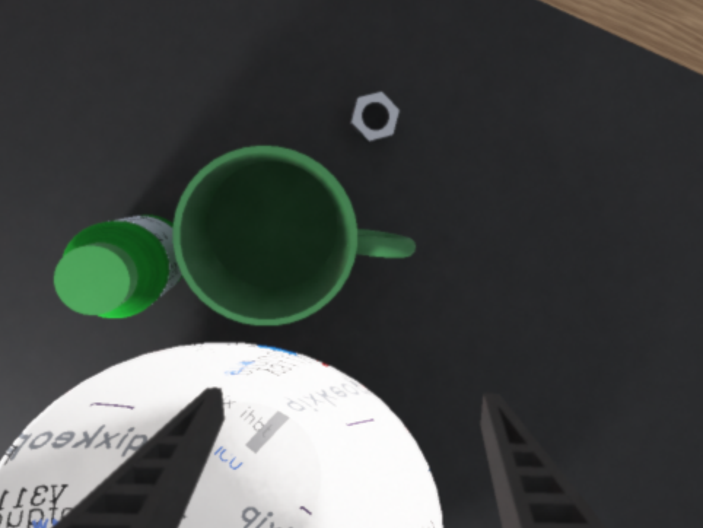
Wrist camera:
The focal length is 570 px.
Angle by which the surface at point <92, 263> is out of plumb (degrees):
90
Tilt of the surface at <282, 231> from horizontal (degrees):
0
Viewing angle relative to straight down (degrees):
10
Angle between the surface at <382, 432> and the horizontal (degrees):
57
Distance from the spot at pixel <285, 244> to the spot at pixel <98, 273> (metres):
0.123
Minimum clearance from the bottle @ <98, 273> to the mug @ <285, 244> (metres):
0.010
